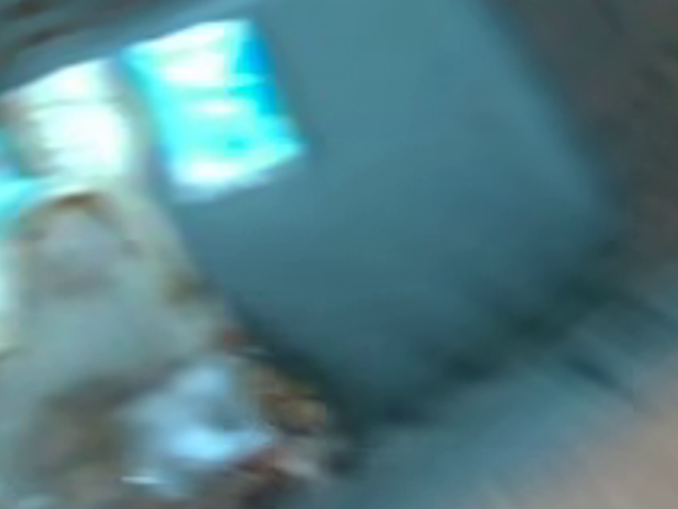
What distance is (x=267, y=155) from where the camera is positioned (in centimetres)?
47.3

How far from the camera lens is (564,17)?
0.45m

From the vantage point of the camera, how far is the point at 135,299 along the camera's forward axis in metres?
0.45

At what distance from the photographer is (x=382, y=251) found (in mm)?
486

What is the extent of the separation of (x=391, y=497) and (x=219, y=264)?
27.5cm

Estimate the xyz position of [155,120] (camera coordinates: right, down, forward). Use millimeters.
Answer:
(-82, -62, 481)

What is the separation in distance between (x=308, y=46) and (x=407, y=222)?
0.10 m

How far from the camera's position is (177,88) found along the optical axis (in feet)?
1.56

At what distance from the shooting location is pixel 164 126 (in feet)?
1.55

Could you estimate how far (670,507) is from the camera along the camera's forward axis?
490 millimetres

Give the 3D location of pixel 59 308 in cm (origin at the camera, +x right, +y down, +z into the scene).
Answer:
(-11.4, 2.2, 44.2)

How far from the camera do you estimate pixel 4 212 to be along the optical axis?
44.4 cm

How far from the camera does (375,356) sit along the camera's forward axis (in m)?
0.47

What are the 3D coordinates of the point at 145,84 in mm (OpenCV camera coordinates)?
(-87, -78, 480)
